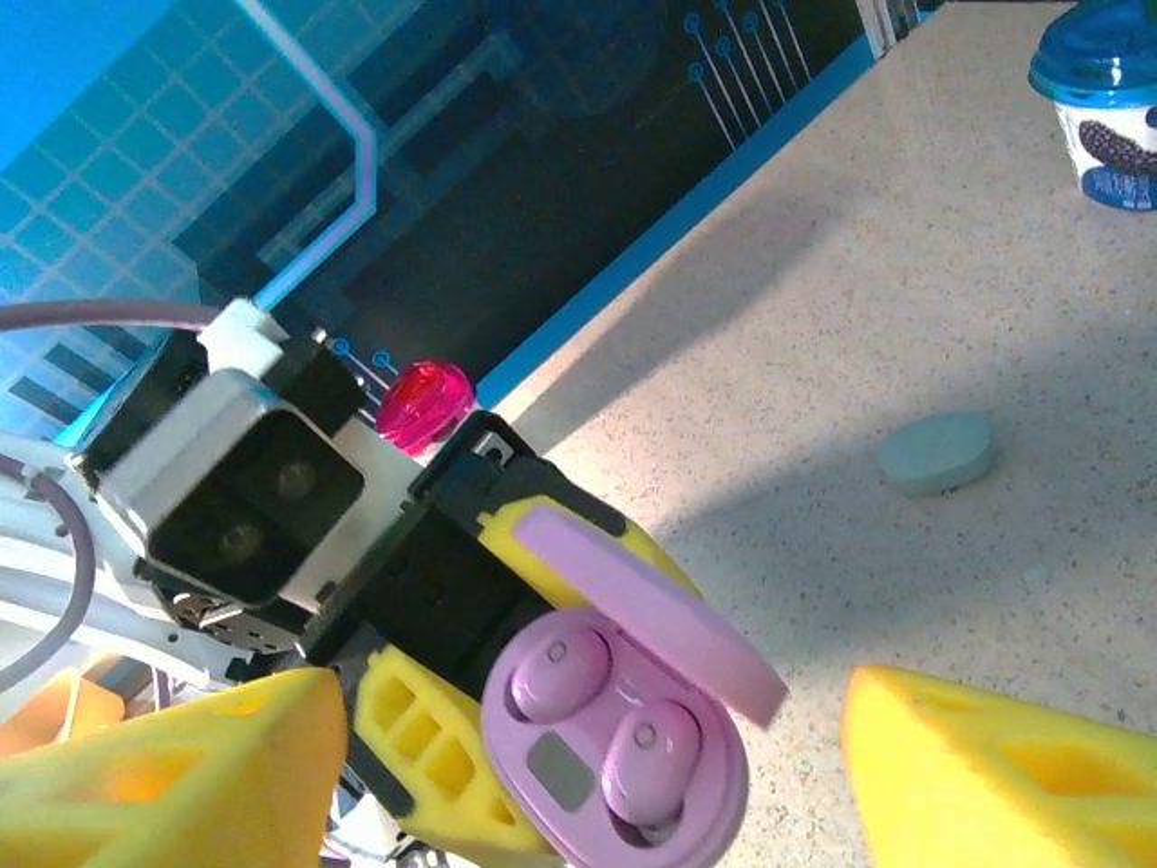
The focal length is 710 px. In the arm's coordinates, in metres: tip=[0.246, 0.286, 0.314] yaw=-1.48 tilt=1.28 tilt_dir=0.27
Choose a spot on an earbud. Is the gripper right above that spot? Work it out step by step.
Earbud: at (653, 754)
Spot straight below the gripper: (726, 797)
Gap right in the image ≈ -0.010 m
Gap up in the image ≈ 0.007 m
Image right, in the arm's axes = (cos(yaw), sin(yaw)) = (cos(-1.48), sin(-1.48)) = (0.091, -0.996)
Image up, in the arm's axes = (-sin(yaw), cos(yaw)) = (0.996, 0.091)
Move = gap right × image right + gap up × image up = -0.010 × (0.091, -0.996) + 0.007 × (0.996, 0.091) = (0.006, 0.011) m
Target = tip + move = (0.246, 0.286) + (0.006, 0.011) = (0.252, 0.297) m
Distance to move = √(0.006² + 0.011²) = 0.013 m
Lined up (within 0.02 m)? 0.013 < 0.02, so yes
